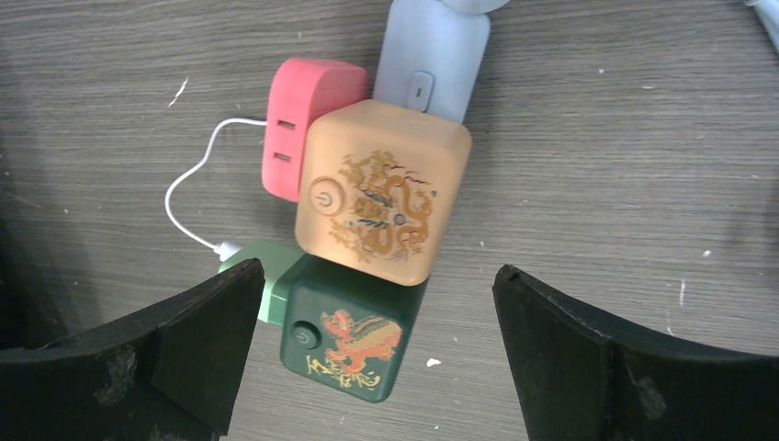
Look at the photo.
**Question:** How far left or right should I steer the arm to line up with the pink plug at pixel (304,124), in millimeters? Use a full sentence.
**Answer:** To line the gripper up with the pink plug at pixel (304,124), it needs to move 26 mm left.

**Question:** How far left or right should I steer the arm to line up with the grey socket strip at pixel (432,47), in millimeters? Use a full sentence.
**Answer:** To line the gripper up with the grey socket strip at pixel (432,47), it needs to move 24 mm right.

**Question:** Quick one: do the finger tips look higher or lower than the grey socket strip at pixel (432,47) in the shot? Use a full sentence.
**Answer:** The finger tips are lower in the shot.

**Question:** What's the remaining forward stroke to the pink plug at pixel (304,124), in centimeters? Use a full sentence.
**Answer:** The fingertips would come level with the pink plug at pixel (304,124) after a forward move of 3.9 cm.

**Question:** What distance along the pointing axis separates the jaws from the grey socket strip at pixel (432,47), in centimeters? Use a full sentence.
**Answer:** Ignoring sideways offset, the grey socket strip at pixel (432,47) is ahead of the fingertips along the gripper's pointing direction by 8.6 cm.

